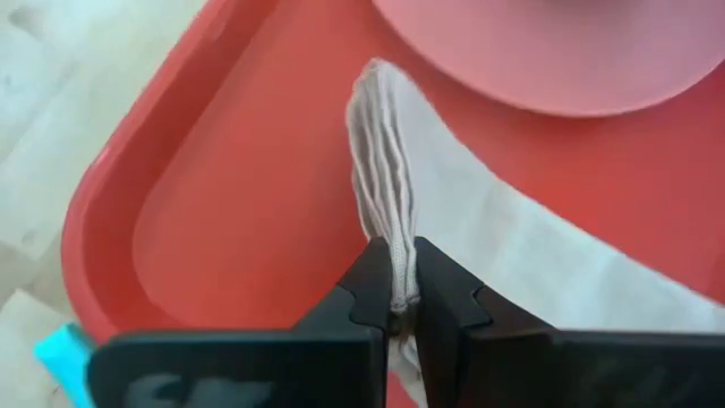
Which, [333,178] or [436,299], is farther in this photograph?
[333,178]

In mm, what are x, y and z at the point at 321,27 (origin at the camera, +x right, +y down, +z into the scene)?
(-23, -103, 214)

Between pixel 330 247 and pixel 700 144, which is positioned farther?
pixel 700 144

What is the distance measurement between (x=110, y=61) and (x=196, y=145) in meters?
0.070

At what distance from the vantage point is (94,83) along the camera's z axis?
200 mm

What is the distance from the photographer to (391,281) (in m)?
0.085

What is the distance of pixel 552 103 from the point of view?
0.197 metres

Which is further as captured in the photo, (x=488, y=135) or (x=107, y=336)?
(x=488, y=135)

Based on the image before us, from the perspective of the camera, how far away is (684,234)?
0.207 m

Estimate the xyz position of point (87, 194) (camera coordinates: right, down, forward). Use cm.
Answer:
(-12.6, -0.4, 16.8)

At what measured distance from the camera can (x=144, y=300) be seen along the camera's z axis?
0.582 feet

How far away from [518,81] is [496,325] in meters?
0.178

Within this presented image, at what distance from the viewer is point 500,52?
211 millimetres

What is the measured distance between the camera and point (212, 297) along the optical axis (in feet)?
0.604

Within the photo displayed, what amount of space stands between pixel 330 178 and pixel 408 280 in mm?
116

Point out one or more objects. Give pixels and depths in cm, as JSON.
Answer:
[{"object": "round pink plate", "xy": [566, 51], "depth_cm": 21.5}]

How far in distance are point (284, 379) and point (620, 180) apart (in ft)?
0.774

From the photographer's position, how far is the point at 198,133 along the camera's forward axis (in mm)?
198
